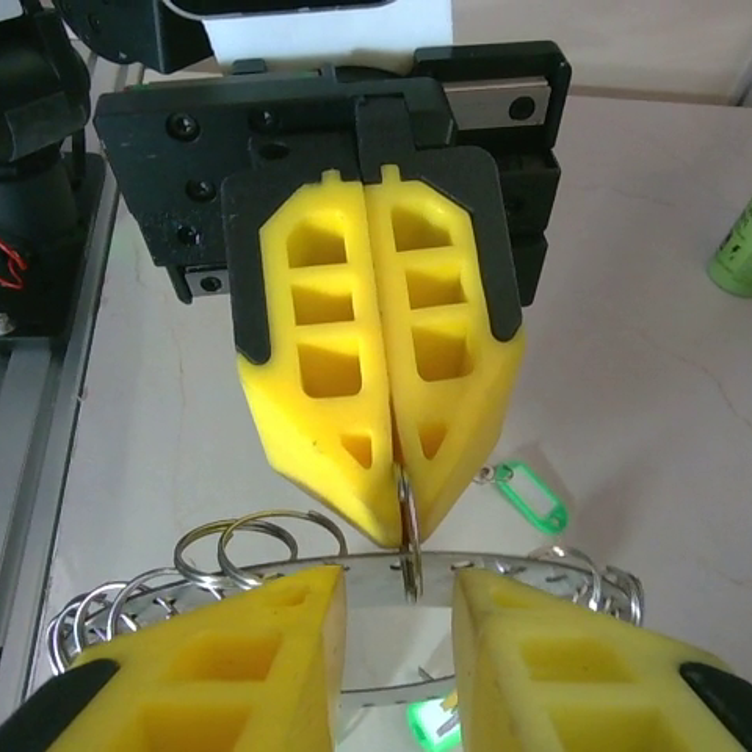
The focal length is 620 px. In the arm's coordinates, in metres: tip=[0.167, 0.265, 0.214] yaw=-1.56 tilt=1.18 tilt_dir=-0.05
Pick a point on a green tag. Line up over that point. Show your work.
Green tag: at (530, 498)
Where the gripper would land: below the picture
Gap right in the picture ≈ 0.105 m
Gap up in the picture ≈ 0.136 m
Picture right, in the arm's axes = (cos(yaw), sin(yaw)) = (cos(-1.56), sin(-1.56)) = (0.011, -1.000)
Picture up, in the arm's axes = (-sin(yaw), cos(yaw)) = (1.000, 0.011)
Move = gap right × picture right + gap up × picture up = 0.105 × (0.011, -1.000) + 0.136 × (1.000, 0.011) = (0.137, -0.104) m
Target = tip + move = (0.167, 0.265) + (0.137, -0.104) = (0.304, 0.161) m
Length of the move = √(0.137² + (-0.104)²) = 0.172 m
Lined up before the move (within 0.02 m)? 0.172 ≥ 0.02, so no
